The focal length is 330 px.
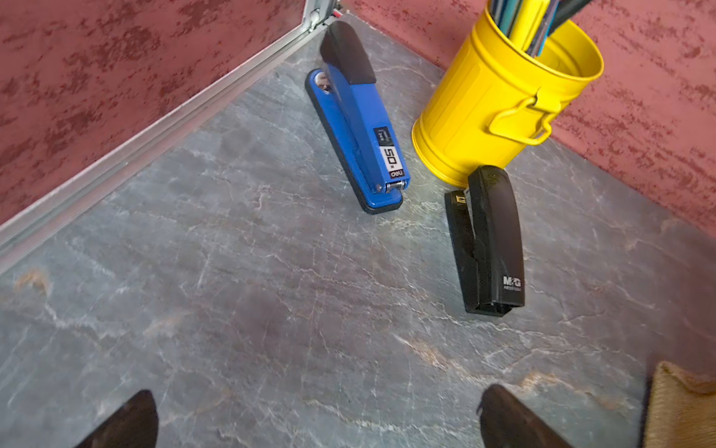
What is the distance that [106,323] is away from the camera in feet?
0.556

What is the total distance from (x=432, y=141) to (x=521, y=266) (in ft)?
0.398

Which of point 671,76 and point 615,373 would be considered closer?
point 615,373

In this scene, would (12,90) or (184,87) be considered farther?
(184,87)

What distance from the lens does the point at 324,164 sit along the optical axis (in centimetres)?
27.7

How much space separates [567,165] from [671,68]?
0.372 feet

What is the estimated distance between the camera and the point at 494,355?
0.245 m

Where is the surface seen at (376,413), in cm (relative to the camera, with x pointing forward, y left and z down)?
(19.9, -0.9, 10.4)

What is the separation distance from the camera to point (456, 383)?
225 millimetres

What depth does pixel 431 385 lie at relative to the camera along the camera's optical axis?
0.218 meters

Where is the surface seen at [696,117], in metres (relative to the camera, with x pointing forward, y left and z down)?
(0.368, -0.333, -0.099)

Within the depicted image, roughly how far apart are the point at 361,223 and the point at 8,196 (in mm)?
256

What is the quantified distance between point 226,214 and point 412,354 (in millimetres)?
156

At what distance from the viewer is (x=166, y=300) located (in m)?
0.186

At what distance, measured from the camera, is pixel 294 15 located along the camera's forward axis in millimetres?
421

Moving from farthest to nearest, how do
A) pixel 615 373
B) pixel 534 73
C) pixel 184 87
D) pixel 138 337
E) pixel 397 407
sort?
1. pixel 184 87
2. pixel 615 373
3. pixel 534 73
4. pixel 397 407
5. pixel 138 337

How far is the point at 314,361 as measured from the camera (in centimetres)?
20.0

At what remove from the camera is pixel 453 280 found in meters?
0.264

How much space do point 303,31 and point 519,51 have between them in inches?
11.95

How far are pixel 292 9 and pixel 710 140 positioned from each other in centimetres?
47.3

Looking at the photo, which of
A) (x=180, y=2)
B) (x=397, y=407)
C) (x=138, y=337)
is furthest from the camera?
(x=180, y=2)

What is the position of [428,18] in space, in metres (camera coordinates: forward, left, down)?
(0.412, -0.083, -0.235)

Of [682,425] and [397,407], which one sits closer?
[397,407]
